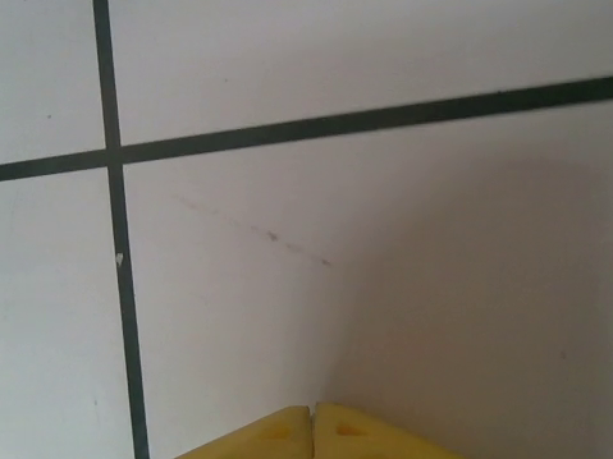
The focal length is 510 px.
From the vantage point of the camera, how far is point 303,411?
85 mm

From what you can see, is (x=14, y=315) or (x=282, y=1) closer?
(x=282, y=1)

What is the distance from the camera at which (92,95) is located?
11.0cm

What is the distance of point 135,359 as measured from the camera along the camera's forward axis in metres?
0.109

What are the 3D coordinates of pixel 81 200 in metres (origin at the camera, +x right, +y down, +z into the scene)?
(-0.050, -0.007, 0.112)

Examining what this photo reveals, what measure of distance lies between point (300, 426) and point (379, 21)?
0.071 meters

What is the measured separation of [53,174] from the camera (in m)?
0.114

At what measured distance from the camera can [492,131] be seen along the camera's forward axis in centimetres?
8.7

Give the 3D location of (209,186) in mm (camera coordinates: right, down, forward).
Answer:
(-20, -9, 103)

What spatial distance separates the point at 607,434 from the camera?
0.082 meters

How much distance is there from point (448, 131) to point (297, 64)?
3.1cm

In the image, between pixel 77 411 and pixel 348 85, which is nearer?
pixel 348 85

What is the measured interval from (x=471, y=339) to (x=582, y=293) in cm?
2.0

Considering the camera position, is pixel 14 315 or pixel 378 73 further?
pixel 14 315

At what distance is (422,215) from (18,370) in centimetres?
10.1

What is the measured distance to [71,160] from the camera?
0.113 metres

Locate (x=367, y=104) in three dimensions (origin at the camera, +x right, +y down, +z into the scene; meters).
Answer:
(0.011, -0.023, 0.093)

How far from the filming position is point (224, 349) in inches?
4.04

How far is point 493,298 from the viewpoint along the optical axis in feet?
0.286

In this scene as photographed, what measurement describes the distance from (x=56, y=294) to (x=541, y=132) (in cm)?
10.6

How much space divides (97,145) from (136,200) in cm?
1.5
